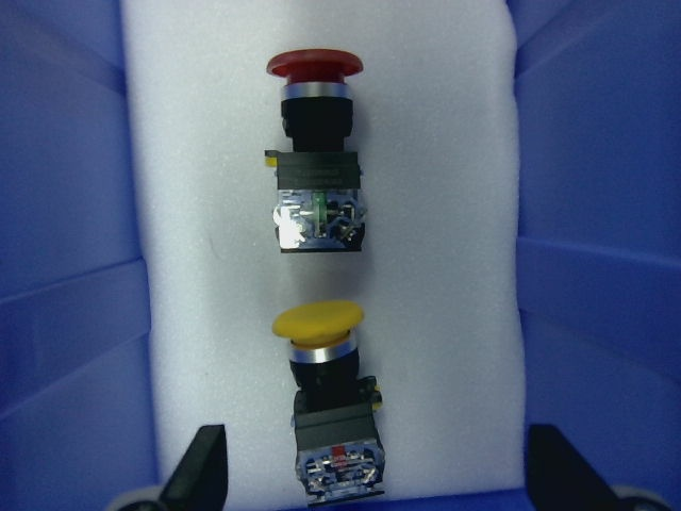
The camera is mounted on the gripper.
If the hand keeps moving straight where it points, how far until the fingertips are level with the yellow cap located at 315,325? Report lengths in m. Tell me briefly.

About 0.041 m.

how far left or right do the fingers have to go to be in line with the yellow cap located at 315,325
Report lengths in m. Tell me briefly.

Something like 0.024 m left.

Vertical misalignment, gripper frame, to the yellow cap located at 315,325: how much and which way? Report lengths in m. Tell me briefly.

Roughly 0.026 m up.

